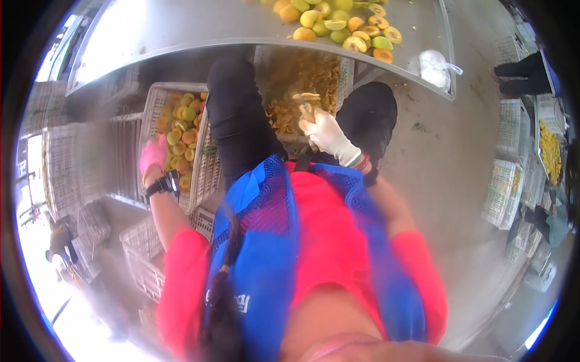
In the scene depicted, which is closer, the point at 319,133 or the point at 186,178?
the point at 319,133

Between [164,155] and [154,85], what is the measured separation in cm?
50.6

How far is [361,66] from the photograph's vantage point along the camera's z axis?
25.39 inches

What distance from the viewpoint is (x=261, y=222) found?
25.1 cm

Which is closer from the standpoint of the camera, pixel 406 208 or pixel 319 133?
pixel 319 133

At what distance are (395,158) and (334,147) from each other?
724 millimetres

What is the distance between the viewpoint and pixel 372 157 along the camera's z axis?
1.568ft

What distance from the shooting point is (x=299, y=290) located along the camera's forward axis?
0.574ft

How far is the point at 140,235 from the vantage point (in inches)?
22.55

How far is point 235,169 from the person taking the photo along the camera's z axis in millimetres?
458

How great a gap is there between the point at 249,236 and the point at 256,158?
25.6 cm

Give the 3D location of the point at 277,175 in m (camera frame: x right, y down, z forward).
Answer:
(-0.040, -0.020, 0.367)

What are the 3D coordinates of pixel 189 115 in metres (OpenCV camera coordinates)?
(-0.460, -0.296, 0.652)

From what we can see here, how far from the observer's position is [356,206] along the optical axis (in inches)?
12.62

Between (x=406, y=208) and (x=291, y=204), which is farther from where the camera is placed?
(x=406, y=208)

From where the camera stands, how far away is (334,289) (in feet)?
0.581

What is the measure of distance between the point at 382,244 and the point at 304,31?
540mm

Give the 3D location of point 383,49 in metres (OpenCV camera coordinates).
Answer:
(0.240, -0.380, 0.371)

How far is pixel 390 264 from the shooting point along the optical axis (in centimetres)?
21.4

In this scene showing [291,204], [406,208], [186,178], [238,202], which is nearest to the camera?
[291,204]

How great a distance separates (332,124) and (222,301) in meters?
0.349

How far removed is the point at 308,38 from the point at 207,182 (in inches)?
28.61

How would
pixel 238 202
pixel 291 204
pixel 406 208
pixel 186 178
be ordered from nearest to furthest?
pixel 291 204
pixel 238 202
pixel 186 178
pixel 406 208
